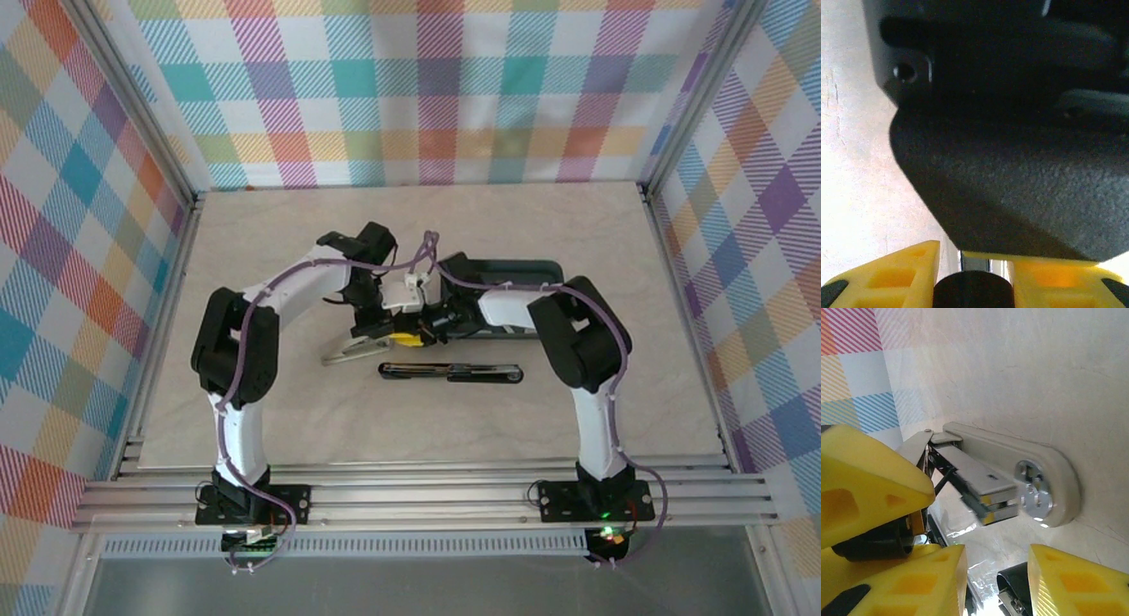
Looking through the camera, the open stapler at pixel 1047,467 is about 11 cm away.
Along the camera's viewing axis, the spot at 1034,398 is 11 cm out.
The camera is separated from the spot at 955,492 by 29 cm.
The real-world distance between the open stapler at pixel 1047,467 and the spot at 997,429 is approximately 5 cm.
